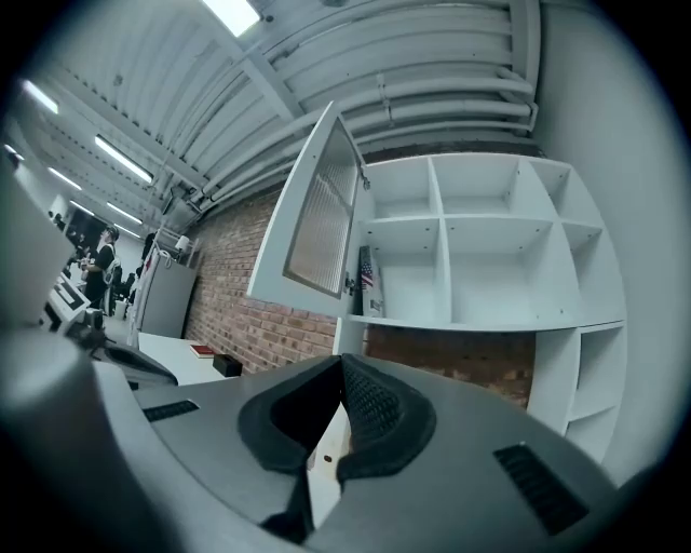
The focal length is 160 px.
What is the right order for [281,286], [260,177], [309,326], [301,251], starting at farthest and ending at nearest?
[260,177], [309,326], [301,251], [281,286]

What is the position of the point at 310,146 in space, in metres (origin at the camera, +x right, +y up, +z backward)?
(-0.073, 0.286, -0.312)

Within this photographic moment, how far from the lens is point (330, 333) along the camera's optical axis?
30.70 inches

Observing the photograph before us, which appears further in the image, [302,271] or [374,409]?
[302,271]

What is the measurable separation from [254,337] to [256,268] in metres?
0.984

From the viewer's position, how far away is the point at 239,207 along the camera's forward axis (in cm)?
179.6

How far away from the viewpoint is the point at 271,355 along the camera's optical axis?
0.872 metres

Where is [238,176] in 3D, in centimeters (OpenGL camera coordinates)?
(-116.1, 107.1, -148.4)

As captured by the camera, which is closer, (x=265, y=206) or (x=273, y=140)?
(x=273, y=140)

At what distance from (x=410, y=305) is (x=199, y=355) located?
150.8cm

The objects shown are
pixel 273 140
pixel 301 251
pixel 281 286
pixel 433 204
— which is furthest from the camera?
pixel 273 140

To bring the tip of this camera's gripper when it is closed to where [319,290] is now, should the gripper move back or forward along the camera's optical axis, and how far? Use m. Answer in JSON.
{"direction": "forward", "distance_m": 0.246}

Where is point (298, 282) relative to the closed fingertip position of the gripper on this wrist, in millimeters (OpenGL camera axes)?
(-75, 36, -190)

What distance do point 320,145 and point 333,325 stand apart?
72.9cm

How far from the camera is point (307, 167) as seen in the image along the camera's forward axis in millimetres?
307

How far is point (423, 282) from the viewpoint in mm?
620

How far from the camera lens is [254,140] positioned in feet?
4.658

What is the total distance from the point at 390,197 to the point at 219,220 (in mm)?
2381

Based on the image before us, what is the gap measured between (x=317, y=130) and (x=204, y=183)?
288.0 centimetres

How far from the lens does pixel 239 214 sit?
1.715m

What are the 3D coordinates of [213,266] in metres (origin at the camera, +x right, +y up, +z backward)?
(-1.465, 0.077, -1.575)

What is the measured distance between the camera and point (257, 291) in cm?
21.7

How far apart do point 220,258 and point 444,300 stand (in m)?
1.973

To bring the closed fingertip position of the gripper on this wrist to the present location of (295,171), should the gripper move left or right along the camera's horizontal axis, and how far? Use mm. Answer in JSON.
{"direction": "left", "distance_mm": 84}

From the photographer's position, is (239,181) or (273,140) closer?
(273,140)

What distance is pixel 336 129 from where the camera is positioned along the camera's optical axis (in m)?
0.408

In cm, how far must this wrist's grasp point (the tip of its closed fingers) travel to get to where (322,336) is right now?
74.2
